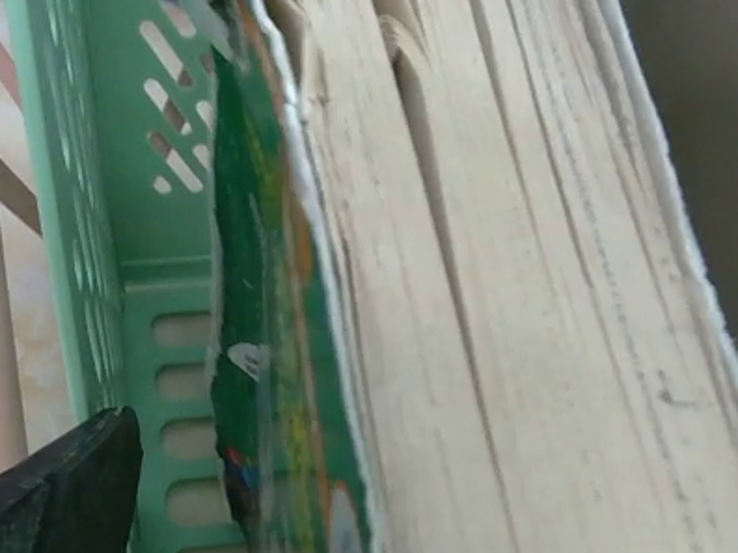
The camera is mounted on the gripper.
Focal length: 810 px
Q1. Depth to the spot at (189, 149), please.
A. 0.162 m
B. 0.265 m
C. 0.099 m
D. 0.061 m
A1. B

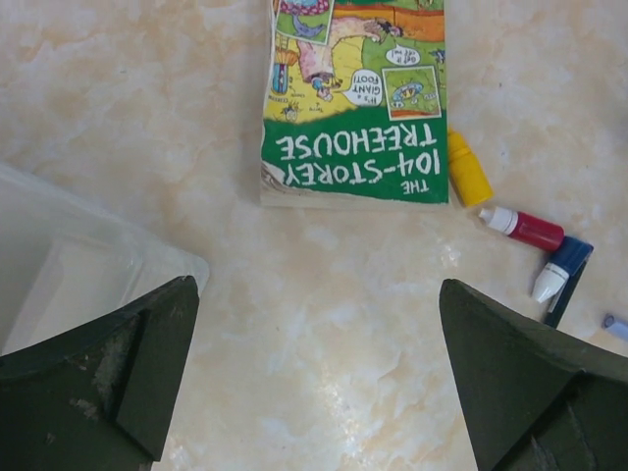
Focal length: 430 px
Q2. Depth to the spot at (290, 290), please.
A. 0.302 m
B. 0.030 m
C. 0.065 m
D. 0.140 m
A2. A

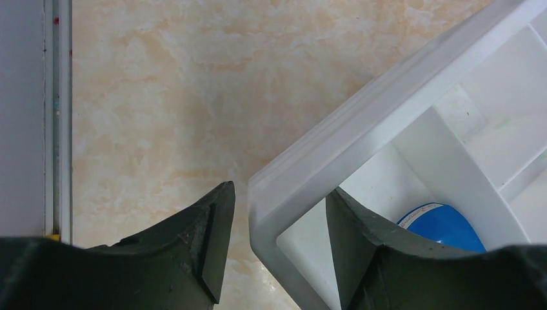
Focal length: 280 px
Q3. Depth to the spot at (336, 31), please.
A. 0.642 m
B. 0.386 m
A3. B

